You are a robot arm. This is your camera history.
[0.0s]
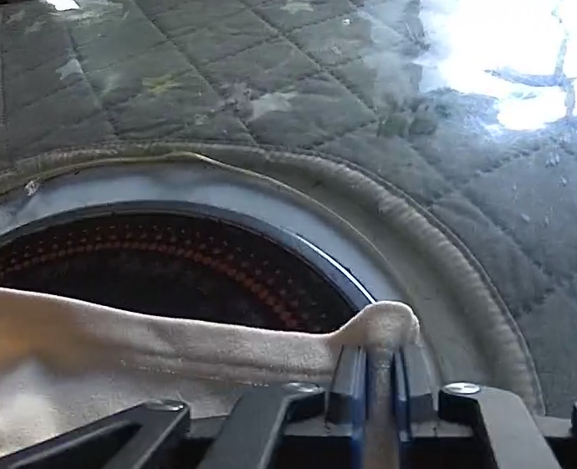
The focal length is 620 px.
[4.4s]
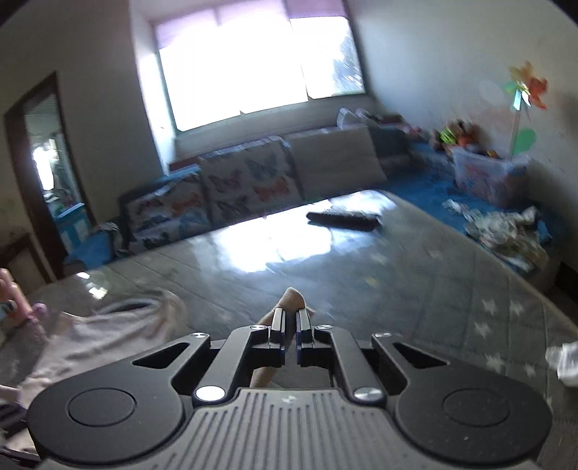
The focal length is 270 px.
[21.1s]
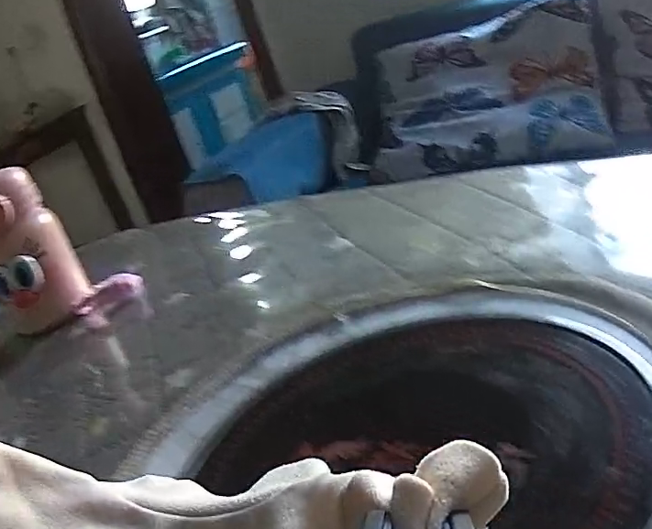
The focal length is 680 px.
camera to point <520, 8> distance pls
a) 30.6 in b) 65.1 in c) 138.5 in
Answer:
b
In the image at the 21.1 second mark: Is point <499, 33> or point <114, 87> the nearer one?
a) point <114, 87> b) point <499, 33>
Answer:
b
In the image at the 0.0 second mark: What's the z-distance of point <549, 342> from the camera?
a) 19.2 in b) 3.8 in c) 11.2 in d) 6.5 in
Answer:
d
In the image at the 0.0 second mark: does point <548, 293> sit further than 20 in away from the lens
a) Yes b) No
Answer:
b
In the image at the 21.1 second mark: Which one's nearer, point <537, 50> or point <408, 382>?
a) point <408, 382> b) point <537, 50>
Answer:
a
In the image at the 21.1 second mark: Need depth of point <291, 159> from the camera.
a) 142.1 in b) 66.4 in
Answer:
b
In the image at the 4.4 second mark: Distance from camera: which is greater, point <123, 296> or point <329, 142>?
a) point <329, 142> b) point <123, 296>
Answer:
a
